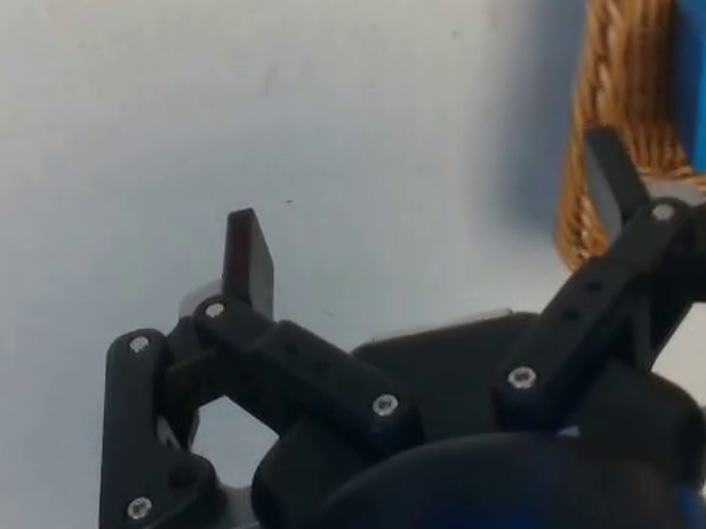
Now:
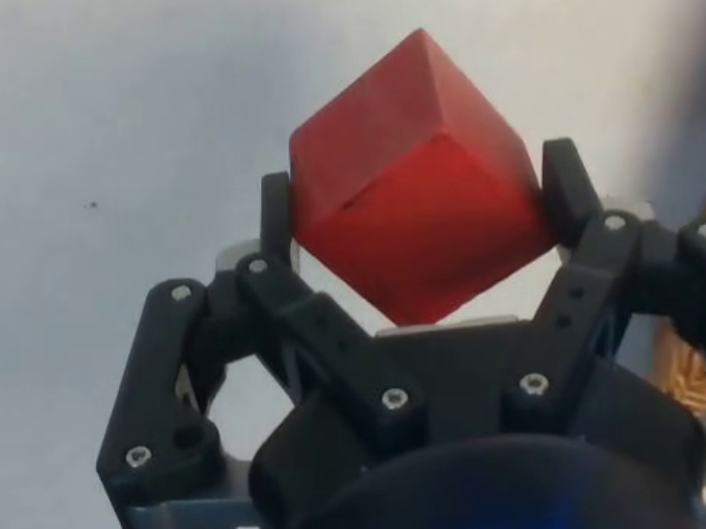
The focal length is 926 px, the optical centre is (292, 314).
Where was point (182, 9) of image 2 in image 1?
out of view
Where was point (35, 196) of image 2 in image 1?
out of view
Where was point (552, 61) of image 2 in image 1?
out of view
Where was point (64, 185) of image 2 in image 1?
out of view
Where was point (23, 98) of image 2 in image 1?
out of view
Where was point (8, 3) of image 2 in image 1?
out of view
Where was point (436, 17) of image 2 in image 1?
out of view
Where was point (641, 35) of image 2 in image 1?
out of view
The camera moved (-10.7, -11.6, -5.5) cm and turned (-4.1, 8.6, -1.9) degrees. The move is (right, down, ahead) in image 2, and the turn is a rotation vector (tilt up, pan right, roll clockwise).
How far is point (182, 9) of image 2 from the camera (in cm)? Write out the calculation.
Match in image 1: out of view, so can't triangulate
Depth by eye ~ 35.7 cm
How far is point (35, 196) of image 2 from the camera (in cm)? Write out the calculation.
Match in image 1: out of view, so can't triangulate
Depth by eye ~ 41.5 cm
